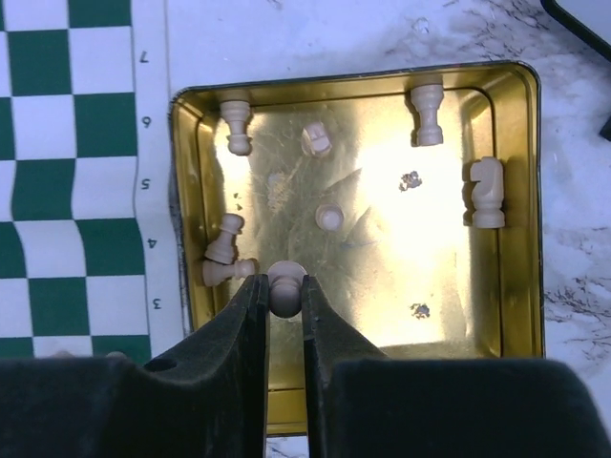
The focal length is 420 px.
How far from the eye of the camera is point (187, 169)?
7.80 inches

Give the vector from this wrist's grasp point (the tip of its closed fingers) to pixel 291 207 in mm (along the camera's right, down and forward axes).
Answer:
(-1, -32, 92)

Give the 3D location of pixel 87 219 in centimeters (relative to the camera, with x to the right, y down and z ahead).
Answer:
(-12.9, -0.5, 24.2)

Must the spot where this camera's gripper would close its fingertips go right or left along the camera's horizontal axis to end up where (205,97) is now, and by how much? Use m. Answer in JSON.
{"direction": "left", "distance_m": 0.042}

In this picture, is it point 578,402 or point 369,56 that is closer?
point 578,402

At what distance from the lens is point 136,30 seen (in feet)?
0.77

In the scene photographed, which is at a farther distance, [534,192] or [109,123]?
[109,123]

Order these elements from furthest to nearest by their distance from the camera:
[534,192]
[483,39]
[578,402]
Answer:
[483,39] → [534,192] → [578,402]

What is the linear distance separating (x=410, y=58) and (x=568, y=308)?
0.17 m

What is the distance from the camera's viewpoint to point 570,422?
0.101 ft

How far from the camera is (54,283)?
0.25 meters

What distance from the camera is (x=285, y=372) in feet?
0.82

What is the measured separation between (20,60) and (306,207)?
18.8cm

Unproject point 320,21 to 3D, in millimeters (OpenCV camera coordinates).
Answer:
(8, -118, 234)

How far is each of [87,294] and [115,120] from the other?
0.11 meters

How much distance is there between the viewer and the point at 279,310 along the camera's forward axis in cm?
13.5

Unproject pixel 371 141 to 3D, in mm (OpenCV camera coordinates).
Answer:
(38, -50, 237)

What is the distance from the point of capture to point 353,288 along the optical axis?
245mm

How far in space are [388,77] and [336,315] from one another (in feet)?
0.45

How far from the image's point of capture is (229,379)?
0.07 m

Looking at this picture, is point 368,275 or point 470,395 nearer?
point 470,395

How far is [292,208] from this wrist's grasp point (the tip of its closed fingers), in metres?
0.10

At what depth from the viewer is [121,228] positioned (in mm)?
243

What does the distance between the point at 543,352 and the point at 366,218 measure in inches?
4.36

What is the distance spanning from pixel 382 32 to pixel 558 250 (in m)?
0.16

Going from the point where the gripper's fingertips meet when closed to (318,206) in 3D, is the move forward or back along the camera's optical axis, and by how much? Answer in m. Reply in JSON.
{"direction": "forward", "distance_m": 0.092}

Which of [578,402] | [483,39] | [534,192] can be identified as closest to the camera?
[578,402]
